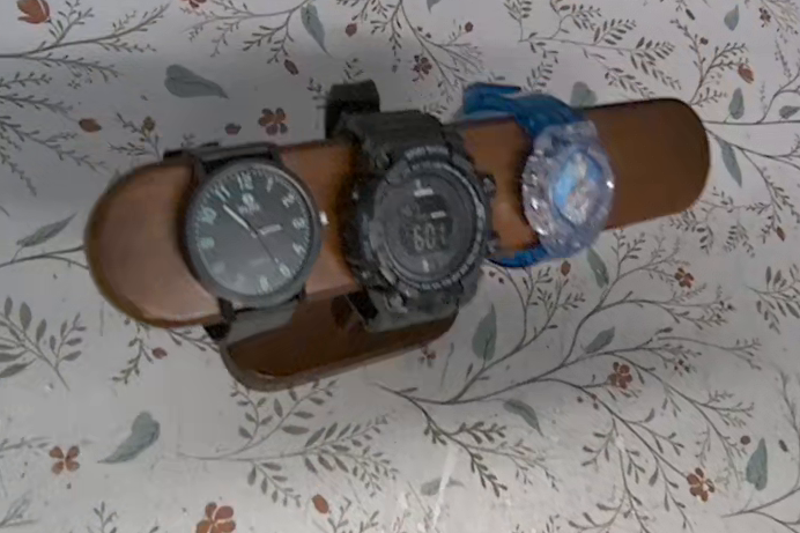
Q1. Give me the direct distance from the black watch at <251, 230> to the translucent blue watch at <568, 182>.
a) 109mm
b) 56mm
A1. a) 109mm

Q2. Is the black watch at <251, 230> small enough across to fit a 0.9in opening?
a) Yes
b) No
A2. b) No

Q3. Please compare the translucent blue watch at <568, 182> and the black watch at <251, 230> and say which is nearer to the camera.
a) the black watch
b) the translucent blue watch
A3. a) the black watch

